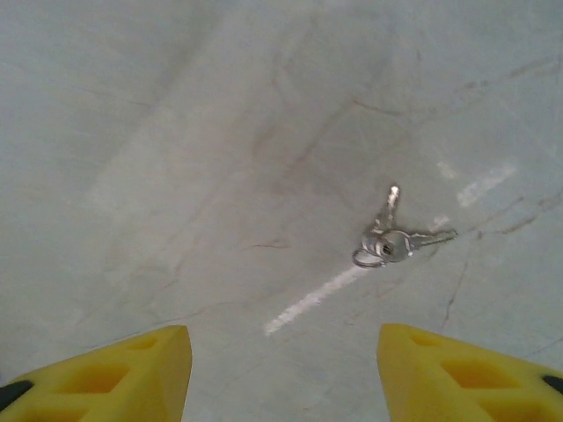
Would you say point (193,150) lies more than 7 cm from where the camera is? yes
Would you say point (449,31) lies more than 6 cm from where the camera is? yes
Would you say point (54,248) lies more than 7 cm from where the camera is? yes
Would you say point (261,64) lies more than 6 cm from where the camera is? yes
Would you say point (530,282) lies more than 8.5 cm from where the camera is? yes
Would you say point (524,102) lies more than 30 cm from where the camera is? no
